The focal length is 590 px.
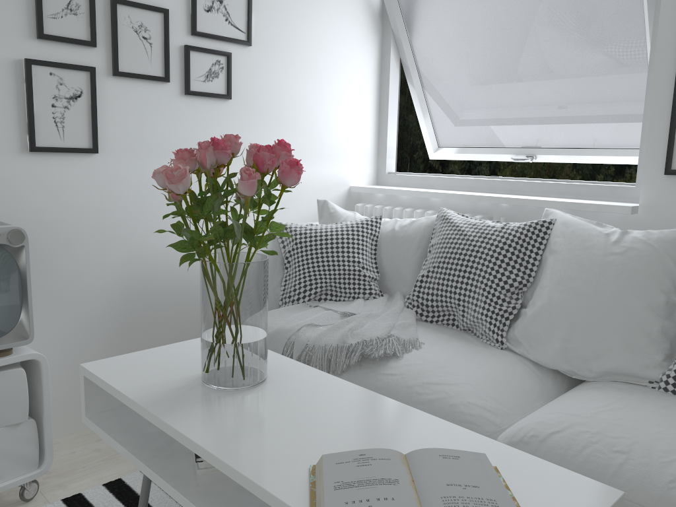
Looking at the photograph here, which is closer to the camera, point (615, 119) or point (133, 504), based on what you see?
point (133, 504)

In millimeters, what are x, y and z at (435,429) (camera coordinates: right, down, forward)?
(202, 365, 1214)

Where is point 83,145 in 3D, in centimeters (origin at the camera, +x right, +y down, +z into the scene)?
(-92, -39, 211)

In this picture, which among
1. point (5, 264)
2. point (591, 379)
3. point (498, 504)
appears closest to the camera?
point (498, 504)

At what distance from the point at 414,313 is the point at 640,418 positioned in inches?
36.4

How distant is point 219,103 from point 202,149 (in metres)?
1.33

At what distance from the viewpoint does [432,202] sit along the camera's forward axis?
2.84 m

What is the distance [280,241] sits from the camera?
246 centimetres

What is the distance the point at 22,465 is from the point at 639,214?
2.25 meters

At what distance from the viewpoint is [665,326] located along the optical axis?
1664 mm

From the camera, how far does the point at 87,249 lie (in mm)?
2183

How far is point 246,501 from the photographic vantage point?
1.18m

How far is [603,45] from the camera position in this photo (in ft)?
8.13

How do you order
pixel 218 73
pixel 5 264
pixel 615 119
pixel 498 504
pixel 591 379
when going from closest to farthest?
1. pixel 498 504
2. pixel 5 264
3. pixel 591 379
4. pixel 218 73
5. pixel 615 119

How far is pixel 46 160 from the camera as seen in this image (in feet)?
6.70

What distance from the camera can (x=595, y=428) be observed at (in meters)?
1.40

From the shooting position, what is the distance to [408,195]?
285cm

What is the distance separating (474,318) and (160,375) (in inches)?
42.8

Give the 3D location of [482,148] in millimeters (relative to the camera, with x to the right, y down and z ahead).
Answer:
(789, -576, 3204)

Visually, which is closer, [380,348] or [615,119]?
[380,348]

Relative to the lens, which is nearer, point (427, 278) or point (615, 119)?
point (427, 278)

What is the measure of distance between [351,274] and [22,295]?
117 centimetres

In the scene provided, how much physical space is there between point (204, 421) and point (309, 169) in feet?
6.08
